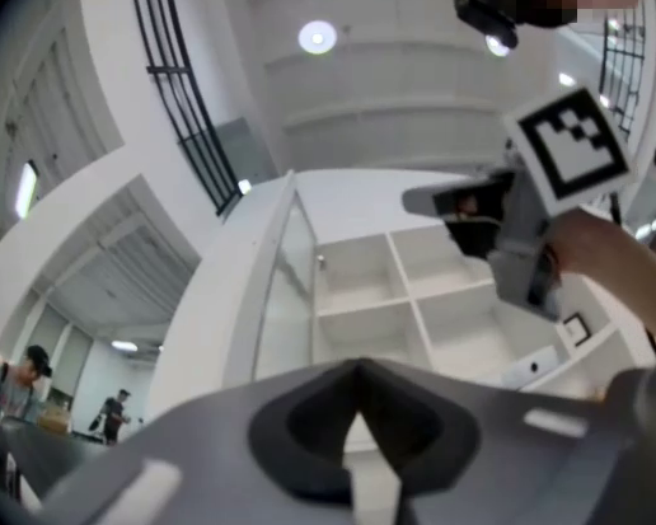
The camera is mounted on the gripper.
quick q: the surface at column 440, row 258 under 1 m from the cam?
Yes.
Estimate depth: the surface at column 534, row 258.
0.09 m.
Depth of the surface at column 186, row 257 from the viewer?
1.42 m.
Estimate the distance from the camera to the surface at column 488, row 329.
0.57 m.
depth from camera for the surface at column 437, row 97
3.42 m.
Determine whether the surface at column 354, row 235 or the surface at column 234, row 160 is closer to the camera.
The surface at column 354, row 235.
Tell me how far it is between the surface at column 534, row 258 and the surface at column 186, row 257.
1.86 m.
